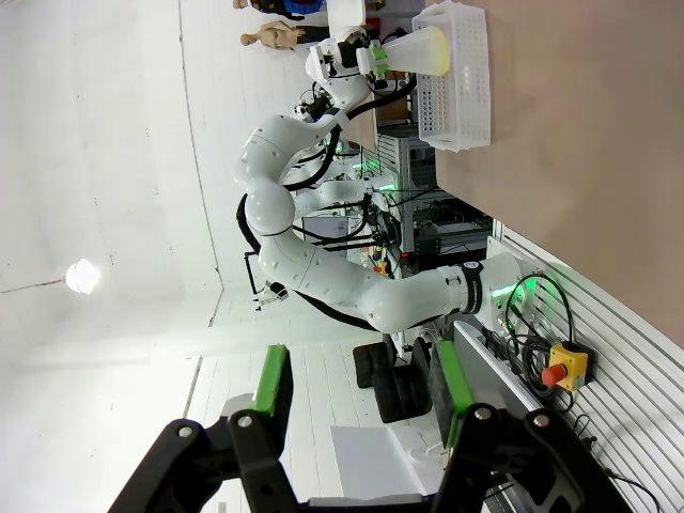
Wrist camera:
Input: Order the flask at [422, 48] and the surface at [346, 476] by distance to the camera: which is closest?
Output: the flask at [422, 48]
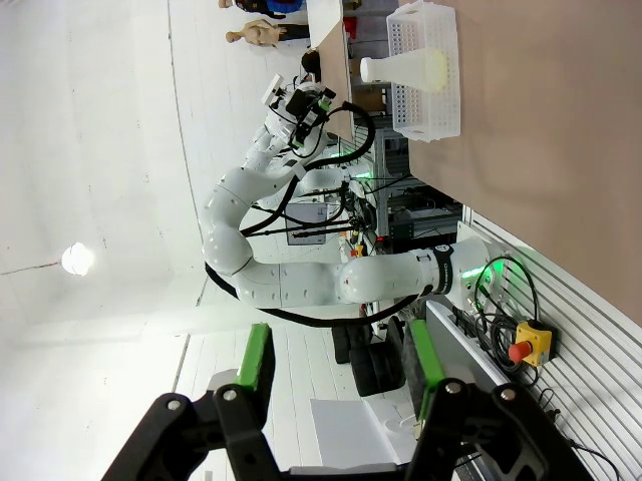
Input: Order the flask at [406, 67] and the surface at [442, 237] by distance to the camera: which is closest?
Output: the flask at [406, 67]
